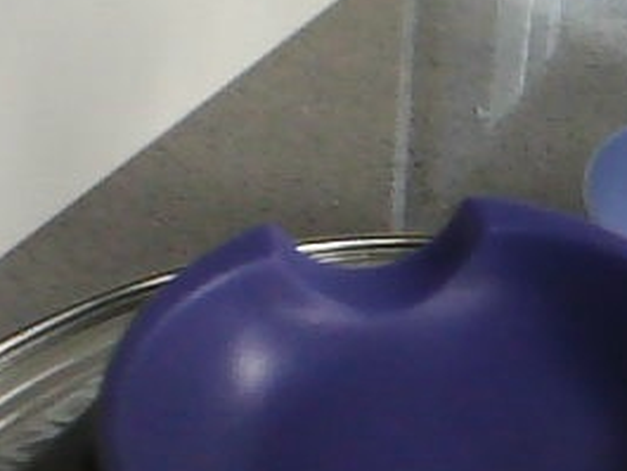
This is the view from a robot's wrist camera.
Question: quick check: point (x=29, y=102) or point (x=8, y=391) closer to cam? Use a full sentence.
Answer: Weighing point (x=29, y=102) against point (x=8, y=391) for camera distance, the nearer is point (x=8, y=391).

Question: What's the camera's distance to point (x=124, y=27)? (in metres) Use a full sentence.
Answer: In this image, the depth of point (x=124, y=27) is roughly 0.519 metres.

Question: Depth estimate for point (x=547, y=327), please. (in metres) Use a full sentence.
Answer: Measured from the camera, point (x=547, y=327) is 0.124 metres away.

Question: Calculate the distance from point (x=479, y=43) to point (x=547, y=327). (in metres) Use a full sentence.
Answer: The estimated distance from point (x=547, y=327) to point (x=479, y=43) is 0.538 metres.

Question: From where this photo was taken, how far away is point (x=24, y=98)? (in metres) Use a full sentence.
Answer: From the lens, point (x=24, y=98) is about 0.472 metres away.

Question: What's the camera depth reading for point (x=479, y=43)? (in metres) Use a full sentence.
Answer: Point (x=479, y=43) is at a depth of 0.644 metres.

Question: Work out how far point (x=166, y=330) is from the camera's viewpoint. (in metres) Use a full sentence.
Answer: The z-distance from the camera to point (x=166, y=330) is 0.119 metres.

